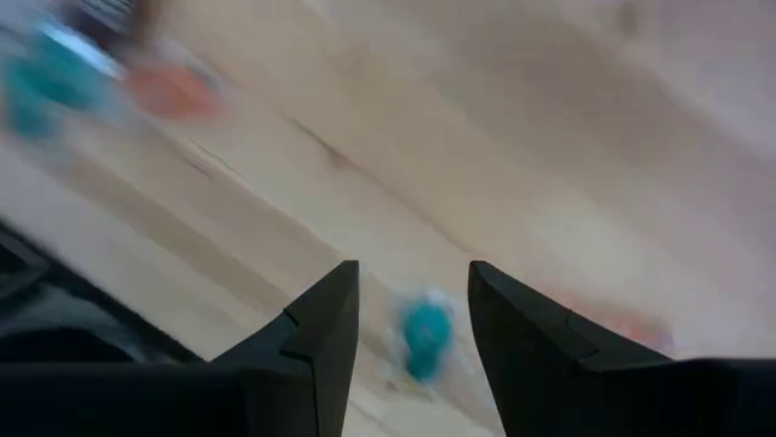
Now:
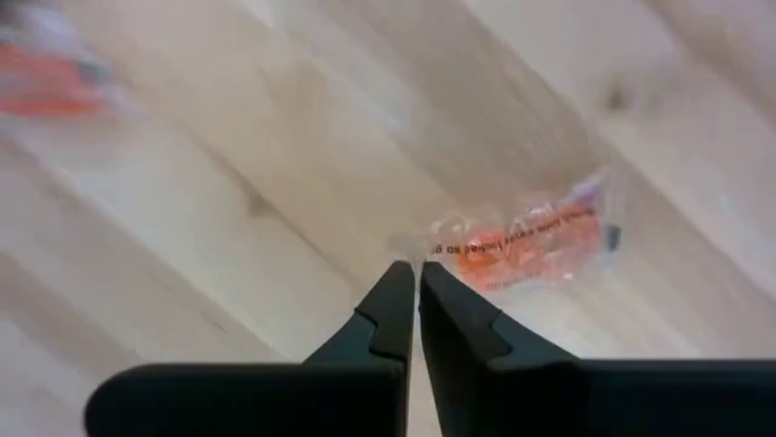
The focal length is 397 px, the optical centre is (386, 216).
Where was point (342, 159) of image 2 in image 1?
[394, 115]
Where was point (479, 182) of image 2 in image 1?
[509, 118]
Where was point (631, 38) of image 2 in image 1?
out of view
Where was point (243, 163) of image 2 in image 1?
[321, 130]
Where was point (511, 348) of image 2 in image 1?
on the gripper
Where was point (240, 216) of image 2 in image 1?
[325, 171]
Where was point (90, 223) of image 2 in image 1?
[224, 190]
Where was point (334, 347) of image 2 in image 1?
on the gripper
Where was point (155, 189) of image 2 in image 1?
[263, 159]
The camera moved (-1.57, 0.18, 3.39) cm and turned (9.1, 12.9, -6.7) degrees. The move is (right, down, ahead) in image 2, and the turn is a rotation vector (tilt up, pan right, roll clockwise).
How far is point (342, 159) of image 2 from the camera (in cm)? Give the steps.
In image 1: (394, 115)
Lens distortion: small
Corrected for the turn = (394, 115) rotated by (-9.1, -12.9, 6.7) degrees = (313, 175)
Parallax in x = 313 - 342 = -29 px
Pixels from centre = 313 - 386 = -73 px
Depth = (focal length * move right - pixels from centre * move ahead) / parallax = (397 * (-1.57) - (-73) * 3.39) / (-29) = (-623.29 - (-247.47)) / (-29) = -375.82 / (-29) = 13.0 cm
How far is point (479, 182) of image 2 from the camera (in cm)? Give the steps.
In image 1: (509, 118)
Lens distortion: small
Corrected for the turn = (509, 118) rotated by (-9.1, -12.9, 6.7) degrees = (420, 195)
Parallax in x = 420 - 479 = -59 px
Pixels from centre = 420 - 386 = 34 px
Depth = (focal length * move right - pixels from centre * move ahead) / parallax = (397 * (-1.57) - 34 * 3.39) / (-59) = (-623.29 - 115.26) / (-59) = -738.55 / (-59) = 12.5 cm
